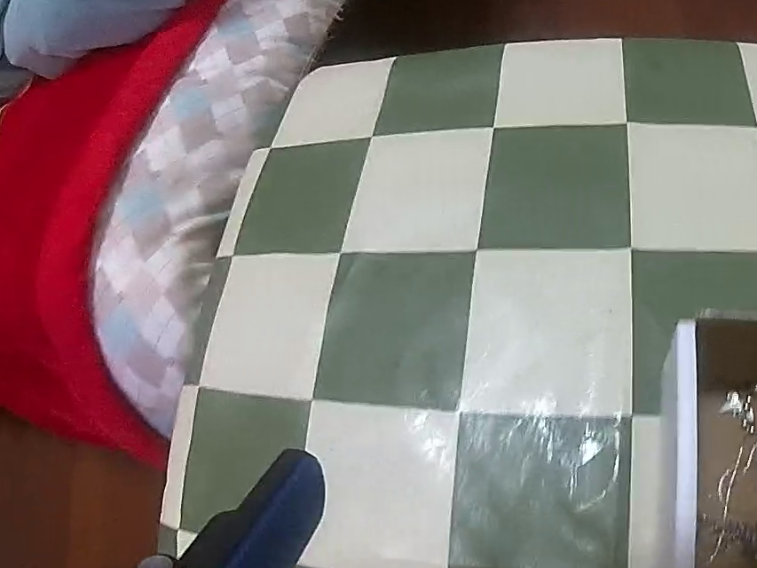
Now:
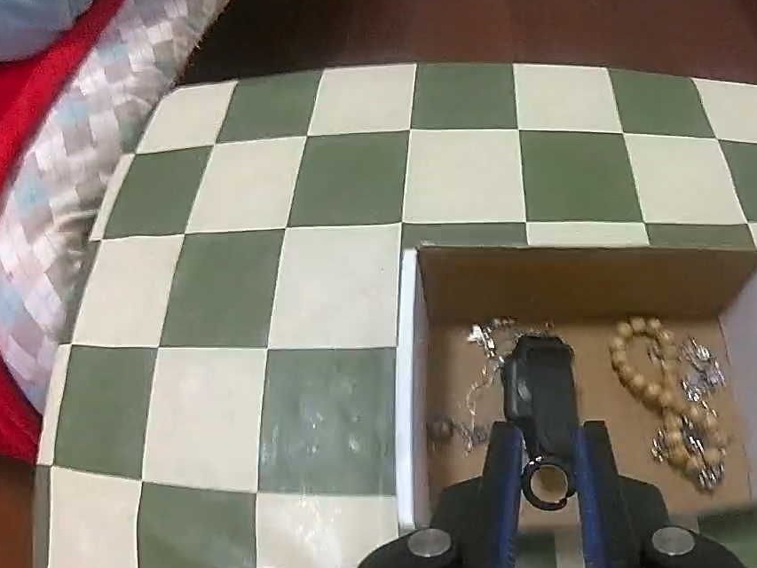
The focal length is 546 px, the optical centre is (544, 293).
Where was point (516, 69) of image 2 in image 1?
[742, 50]
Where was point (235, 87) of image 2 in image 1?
[393, 65]
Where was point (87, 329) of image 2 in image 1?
[218, 370]
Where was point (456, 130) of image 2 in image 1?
[684, 125]
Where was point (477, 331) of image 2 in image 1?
[734, 400]
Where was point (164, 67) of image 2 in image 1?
[300, 43]
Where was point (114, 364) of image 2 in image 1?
[255, 416]
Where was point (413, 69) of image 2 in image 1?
[614, 45]
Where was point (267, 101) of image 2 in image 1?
[436, 83]
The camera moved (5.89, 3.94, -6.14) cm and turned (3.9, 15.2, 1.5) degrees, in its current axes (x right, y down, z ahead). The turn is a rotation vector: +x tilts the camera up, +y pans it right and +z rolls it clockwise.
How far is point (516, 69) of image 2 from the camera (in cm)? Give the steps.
Match in image 1: (742, 50)
Lens distortion: too large to triangulate
Estimated depth ≈ 40.5 cm
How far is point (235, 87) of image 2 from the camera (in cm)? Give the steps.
Match in image 1: (393, 65)
Lens distortion: too large to triangulate
Estimated depth ≈ 36.9 cm
